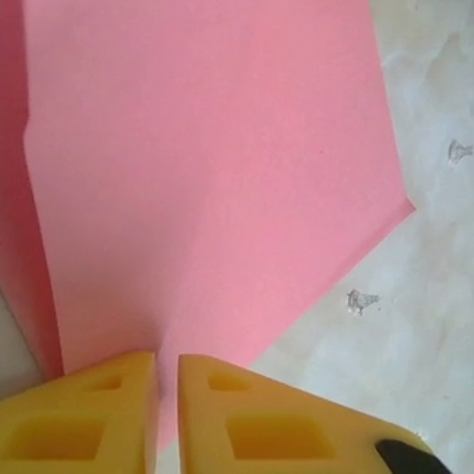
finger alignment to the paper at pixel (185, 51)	3 millimeters to the right; 48 millimeters up
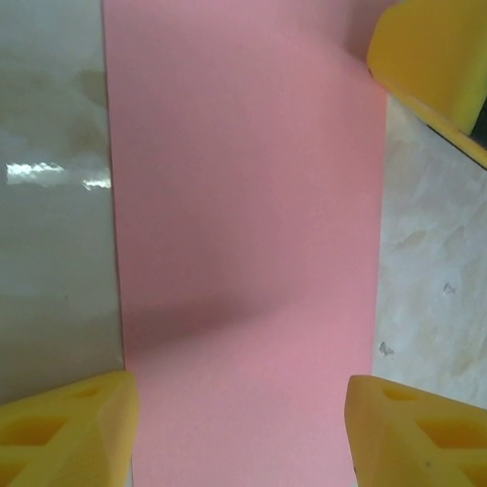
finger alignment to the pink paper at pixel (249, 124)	1 millimeter to the right; 55 millimeters up
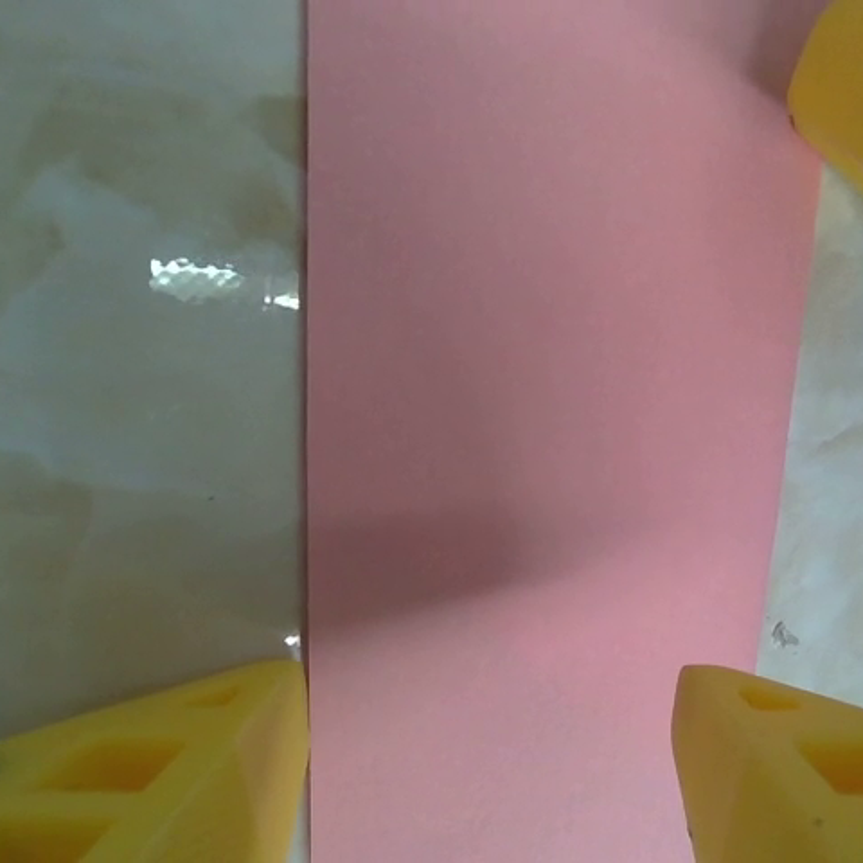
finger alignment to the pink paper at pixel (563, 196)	10 millimeters to the right; 59 millimeters up
